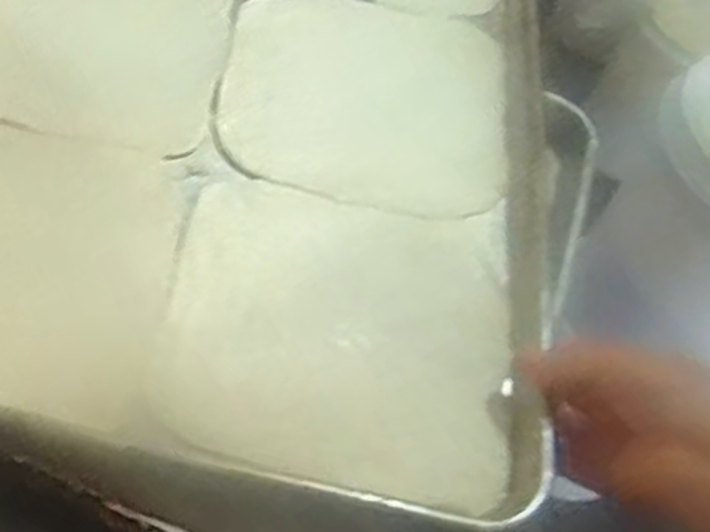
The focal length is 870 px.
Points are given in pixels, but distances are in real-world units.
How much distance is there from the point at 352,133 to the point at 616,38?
1.303 meters

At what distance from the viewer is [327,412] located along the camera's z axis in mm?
463

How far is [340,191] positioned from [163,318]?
142mm

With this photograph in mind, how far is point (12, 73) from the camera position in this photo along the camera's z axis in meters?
0.541

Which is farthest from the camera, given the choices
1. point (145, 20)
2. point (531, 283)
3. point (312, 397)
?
point (145, 20)

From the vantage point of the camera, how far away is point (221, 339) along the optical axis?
18.58 inches

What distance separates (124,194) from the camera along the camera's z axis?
0.513 metres

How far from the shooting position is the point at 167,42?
1.933ft

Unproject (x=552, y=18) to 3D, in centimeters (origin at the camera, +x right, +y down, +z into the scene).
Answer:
(37.6, -48.8, 177.8)

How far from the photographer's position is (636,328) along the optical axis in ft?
3.808

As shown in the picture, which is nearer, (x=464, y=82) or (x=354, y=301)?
(x=354, y=301)

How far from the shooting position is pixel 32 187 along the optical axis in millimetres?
502

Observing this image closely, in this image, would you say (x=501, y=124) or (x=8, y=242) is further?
(x=501, y=124)

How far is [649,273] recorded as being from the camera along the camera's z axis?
3.735ft

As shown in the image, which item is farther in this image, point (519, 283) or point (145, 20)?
point (145, 20)

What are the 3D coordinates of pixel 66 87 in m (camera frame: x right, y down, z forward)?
(-0.191, -0.119, 0.547)

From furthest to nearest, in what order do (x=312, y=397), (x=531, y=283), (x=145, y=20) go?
1. (x=145, y=20)
2. (x=531, y=283)
3. (x=312, y=397)

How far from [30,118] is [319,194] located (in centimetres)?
19.3

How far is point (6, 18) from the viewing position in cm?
57.0

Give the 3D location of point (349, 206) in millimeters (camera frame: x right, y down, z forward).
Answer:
(-5, -37, 540)

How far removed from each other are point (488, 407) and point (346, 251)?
0.116 m

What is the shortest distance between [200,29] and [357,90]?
12.4 cm

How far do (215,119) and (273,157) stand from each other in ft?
0.160
